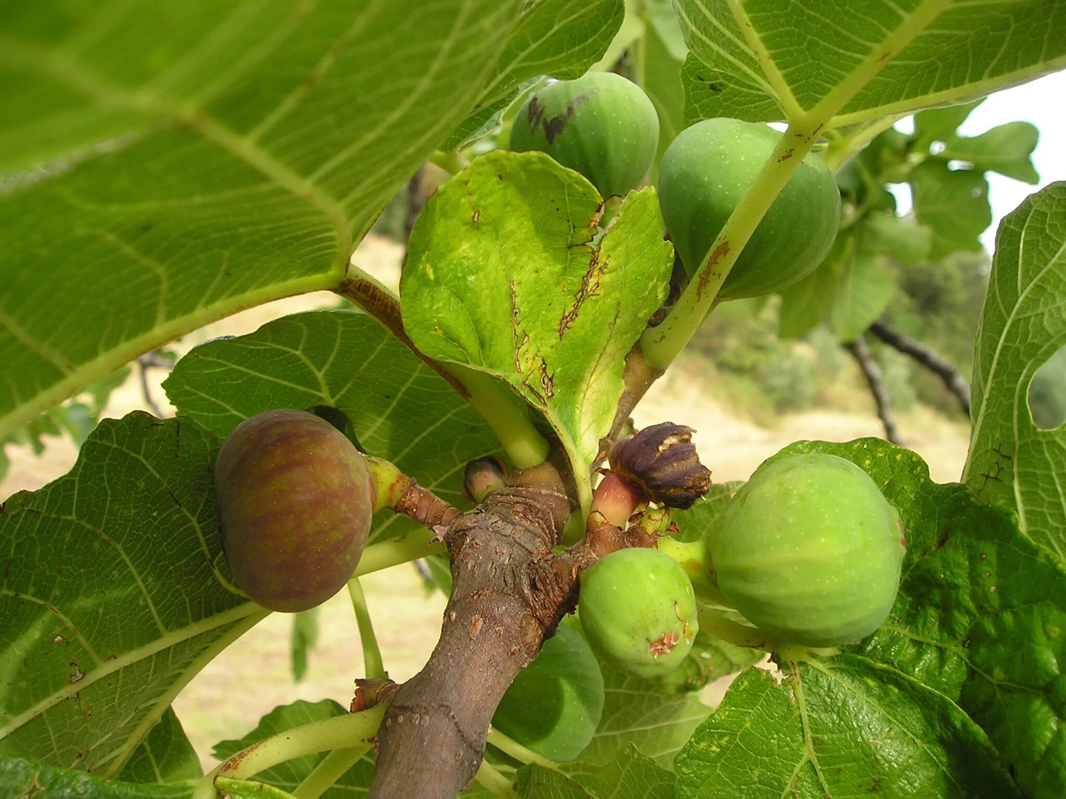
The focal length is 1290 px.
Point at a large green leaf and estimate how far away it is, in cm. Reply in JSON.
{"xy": [535, 285], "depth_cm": 25.1}
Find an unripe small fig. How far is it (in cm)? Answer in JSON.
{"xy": [291, 508], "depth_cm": 24.0}
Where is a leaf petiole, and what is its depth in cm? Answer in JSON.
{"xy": [366, 632], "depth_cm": 33.0}
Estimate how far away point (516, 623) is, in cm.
24.0
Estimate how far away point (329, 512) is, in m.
0.243
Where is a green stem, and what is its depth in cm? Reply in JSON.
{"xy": [726, 247], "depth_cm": 26.8}
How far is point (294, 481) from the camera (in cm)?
24.1
